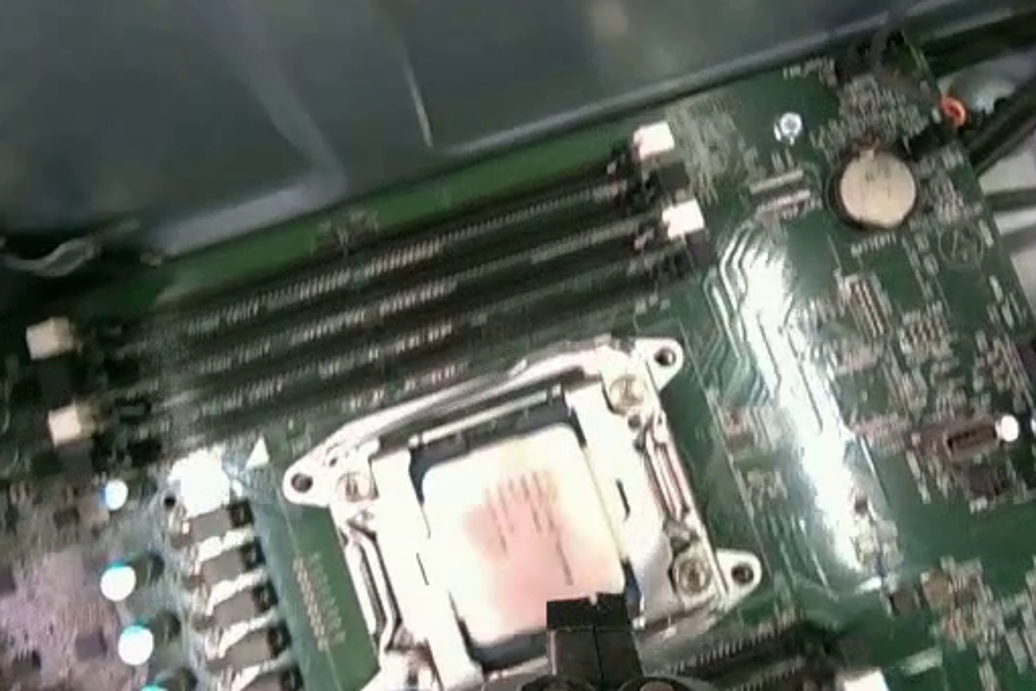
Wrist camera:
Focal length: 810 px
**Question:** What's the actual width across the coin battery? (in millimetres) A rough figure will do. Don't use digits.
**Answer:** Twenty-one millimetres.

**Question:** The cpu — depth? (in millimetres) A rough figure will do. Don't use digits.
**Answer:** One hundred eighty-nine millimetres.

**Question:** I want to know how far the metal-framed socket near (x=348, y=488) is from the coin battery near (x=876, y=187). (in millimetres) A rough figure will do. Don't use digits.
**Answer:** One hundred fifty-two millimetres.

